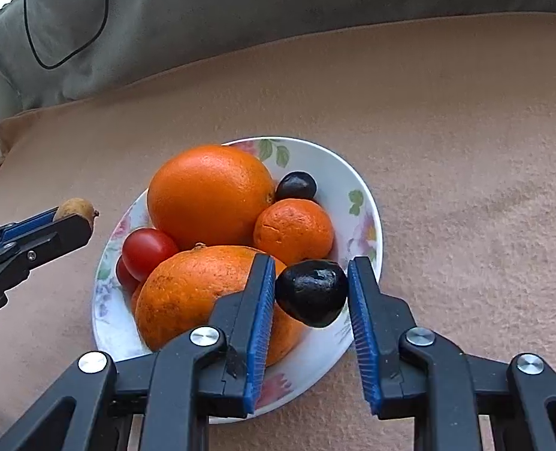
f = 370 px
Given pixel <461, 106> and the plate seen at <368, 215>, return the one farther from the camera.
pixel <461, 106>
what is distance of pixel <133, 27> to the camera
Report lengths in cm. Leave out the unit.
32.7
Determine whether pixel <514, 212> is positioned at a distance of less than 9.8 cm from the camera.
No
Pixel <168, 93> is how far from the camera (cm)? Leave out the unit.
38.5
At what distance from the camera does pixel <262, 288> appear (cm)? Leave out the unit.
10.7
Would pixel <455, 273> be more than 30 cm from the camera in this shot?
No
